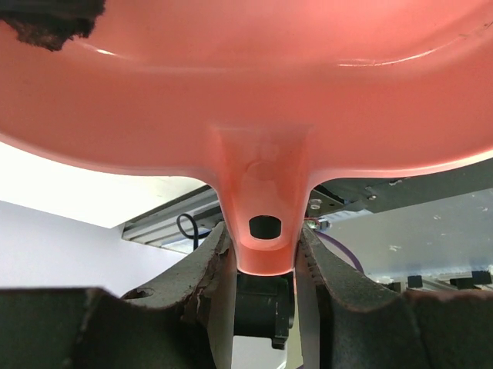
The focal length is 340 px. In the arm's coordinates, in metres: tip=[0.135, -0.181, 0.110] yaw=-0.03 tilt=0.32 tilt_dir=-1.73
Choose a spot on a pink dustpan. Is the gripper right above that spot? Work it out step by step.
Pink dustpan: at (265, 98)
Spot straight below the gripper: (275, 71)
Gap right in the picture ~ -0.001 m
Gap up in the picture ~ 0.061 m (as if seen from straight overhead; perspective puts the point's pixel below the landing spot)
Picture right, in the arm's axes = (cos(yaw), sin(yaw)) = (cos(-0.03), sin(-0.03)) = (1.000, -0.030)
Picture up, in the arm's axes = (-sin(yaw), cos(yaw)) = (0.030, 1.000)
Move = gap right * picture right + gap up * picture up = -0.001 * (1.000, -0.030) + 0.061 * (0.030, 1.000) = (0.001, 0.061) m
New position = tip + move = (0.135, -0.181) + (0.001, 0.061) = (0.136, -0.120) m
Distance to move = sqrt(0.001**2 + 0.061**2) = 0.061 m
Lined up (within 0.02 m)? 0.061 >= 0.02, so no
